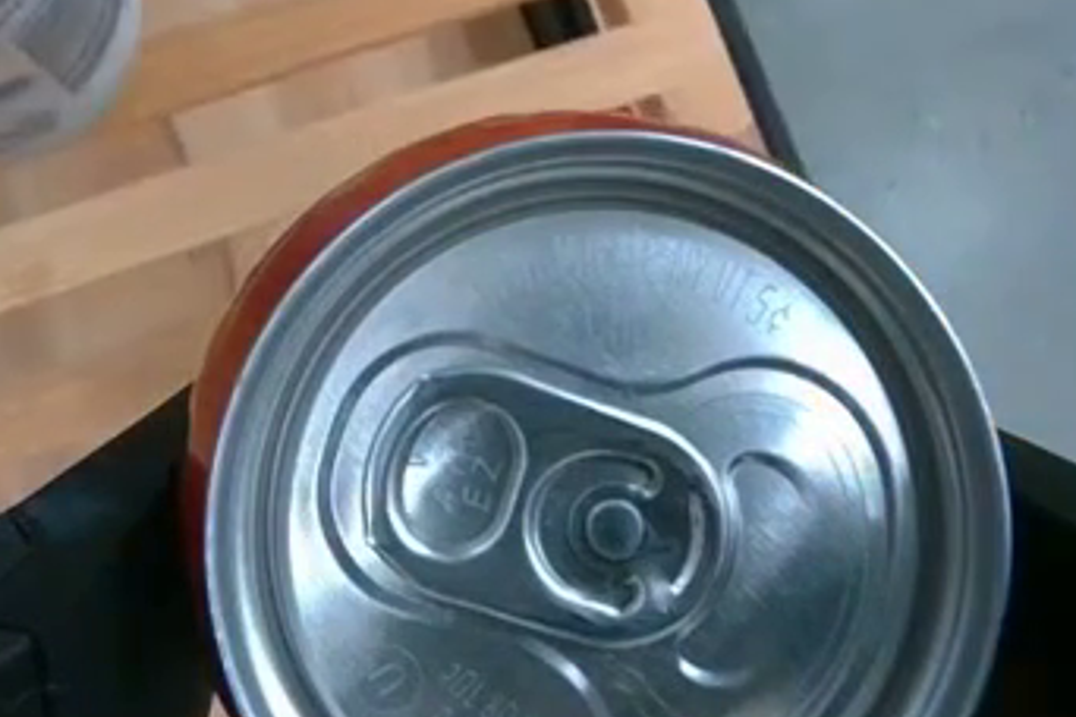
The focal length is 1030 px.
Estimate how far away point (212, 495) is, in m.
0.066
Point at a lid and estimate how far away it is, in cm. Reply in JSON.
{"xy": [608, 529], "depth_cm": 6.7}
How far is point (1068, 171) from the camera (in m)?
1.276
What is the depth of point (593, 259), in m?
0.069
